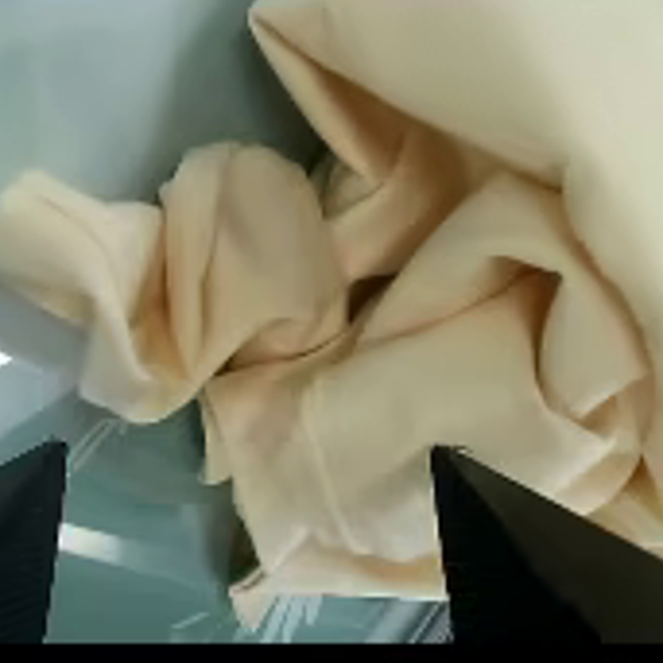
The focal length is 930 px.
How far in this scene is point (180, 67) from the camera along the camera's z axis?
0.19 meters

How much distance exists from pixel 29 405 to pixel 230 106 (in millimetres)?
82

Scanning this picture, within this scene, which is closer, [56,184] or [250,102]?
[56,184]

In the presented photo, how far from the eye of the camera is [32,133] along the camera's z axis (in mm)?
166

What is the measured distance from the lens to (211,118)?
21.0 cm

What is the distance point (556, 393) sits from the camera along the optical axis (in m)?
0.19

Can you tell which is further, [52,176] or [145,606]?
[145,606]

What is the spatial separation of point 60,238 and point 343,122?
0.220ft

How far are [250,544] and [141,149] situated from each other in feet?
0.51

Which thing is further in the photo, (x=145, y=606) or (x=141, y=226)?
(x=145, y=606)

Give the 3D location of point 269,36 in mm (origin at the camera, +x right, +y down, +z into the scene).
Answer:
(-13, -60, 188)

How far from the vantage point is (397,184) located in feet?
0.67

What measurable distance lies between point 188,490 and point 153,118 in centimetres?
11.0

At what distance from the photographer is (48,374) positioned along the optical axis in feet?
0.63

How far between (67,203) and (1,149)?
15 millimetres

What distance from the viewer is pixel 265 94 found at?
225mm

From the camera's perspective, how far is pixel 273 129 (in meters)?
0.23

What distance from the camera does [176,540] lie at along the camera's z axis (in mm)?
262

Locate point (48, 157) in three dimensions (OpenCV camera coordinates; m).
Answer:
(-0.053, -0.033, 0.171)

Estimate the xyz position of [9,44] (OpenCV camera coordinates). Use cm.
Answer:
(-5.5, -4.9, 15.5)
